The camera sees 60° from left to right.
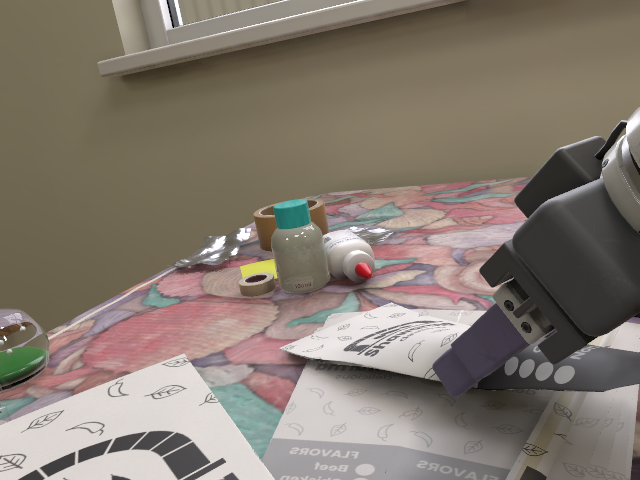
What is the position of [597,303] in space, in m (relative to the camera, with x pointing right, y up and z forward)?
(0.093, -0.021, 0.188)

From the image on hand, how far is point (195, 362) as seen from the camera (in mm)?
436

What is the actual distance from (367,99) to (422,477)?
823 mm

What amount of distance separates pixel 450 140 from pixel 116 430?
87.6 centimetres

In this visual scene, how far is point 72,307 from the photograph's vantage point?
1.435 metres

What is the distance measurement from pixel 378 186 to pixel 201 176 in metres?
0.384

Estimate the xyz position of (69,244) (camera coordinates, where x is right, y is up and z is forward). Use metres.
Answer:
(-0.615, -0.011, 1.371)

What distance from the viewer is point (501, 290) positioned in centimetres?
23.3

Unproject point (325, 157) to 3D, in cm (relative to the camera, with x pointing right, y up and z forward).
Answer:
(1.0, 15.7, 106.5)

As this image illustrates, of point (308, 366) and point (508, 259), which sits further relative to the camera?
point (308, 366)

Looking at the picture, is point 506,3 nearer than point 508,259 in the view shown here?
No

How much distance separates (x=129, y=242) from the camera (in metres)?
1.301

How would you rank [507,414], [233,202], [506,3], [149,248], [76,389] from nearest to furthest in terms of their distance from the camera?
[507,414] < [76,389] < [506,3] < [233,202] < [149,248]

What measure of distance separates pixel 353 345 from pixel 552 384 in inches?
6.50

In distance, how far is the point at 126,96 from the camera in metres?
1.181

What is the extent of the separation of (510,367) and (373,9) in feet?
2.476

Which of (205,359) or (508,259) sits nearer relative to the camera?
(508,259)

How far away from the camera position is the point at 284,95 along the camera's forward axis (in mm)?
1056

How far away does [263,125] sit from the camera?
109.0 centimetres

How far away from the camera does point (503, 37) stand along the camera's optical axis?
895 mm

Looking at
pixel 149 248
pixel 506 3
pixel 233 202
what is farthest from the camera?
pixel 149 248

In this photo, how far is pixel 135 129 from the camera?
1.199 meters

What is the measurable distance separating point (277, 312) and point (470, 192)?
1.446 ft
